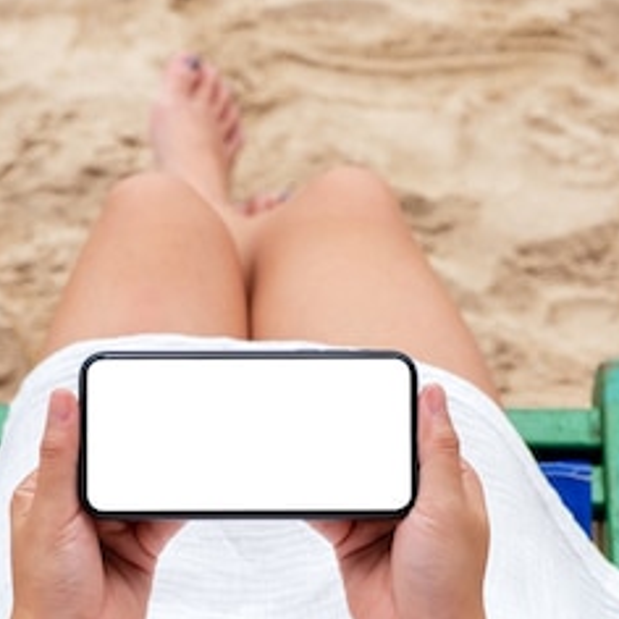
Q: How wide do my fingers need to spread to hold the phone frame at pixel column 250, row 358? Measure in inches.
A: ~3.0 inches
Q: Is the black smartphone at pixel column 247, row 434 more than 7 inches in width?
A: No
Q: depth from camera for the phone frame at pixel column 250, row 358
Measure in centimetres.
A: ~117.1 centimetres
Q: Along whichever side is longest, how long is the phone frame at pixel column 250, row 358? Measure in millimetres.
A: ~152 millimetres
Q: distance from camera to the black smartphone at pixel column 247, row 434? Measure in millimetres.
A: ~1164 millimetres
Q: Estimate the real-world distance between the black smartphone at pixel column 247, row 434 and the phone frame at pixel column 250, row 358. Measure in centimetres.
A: ~3.6 centimetres
